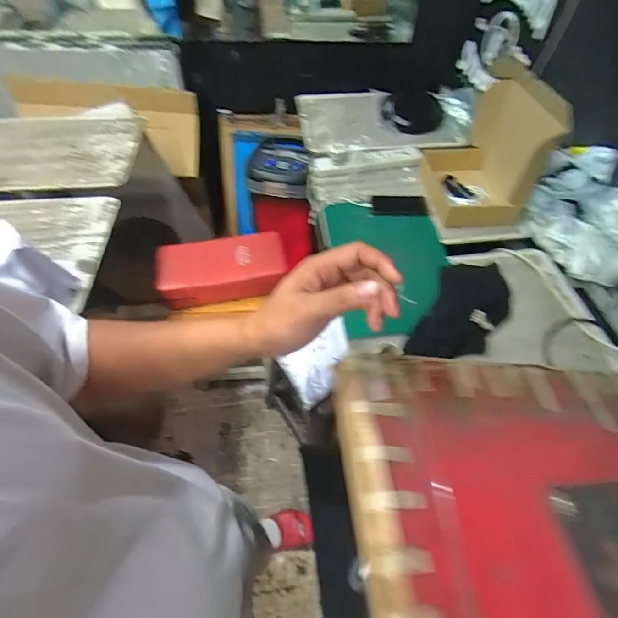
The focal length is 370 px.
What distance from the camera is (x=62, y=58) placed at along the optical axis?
1.26 meters

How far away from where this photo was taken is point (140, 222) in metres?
1.64

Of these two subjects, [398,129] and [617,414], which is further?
[398,129]

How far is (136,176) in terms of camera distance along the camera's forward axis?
1.43m

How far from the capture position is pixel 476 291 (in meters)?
0.85

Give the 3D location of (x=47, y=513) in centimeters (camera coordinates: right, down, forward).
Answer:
(-14.1, 11.0, 20.7)

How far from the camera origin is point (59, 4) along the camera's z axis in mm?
1824

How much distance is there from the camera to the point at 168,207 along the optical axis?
5.428 feet

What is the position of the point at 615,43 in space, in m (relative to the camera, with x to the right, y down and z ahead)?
(0.784, -0.681, 0.886)

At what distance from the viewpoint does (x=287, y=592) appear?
3.766 ft

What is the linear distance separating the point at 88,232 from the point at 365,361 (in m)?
0.86

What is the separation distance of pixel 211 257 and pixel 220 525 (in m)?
0.93

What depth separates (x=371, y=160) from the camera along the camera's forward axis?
114.4cm

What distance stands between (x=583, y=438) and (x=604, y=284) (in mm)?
648

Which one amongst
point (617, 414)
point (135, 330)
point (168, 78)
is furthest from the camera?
point (168, 78)

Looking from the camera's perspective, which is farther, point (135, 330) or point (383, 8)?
point (383, 8)

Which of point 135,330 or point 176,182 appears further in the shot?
point 176,182

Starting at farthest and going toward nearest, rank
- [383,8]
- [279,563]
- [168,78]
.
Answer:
1. [383,8]
2. [168,78]
3. [279,563]

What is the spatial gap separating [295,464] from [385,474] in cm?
116.4

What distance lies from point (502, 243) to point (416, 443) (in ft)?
2.65

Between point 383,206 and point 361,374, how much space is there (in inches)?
31.28

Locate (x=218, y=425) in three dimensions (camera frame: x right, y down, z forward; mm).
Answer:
(-347, 446, 1437)

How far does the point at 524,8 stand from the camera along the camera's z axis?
3.480ft
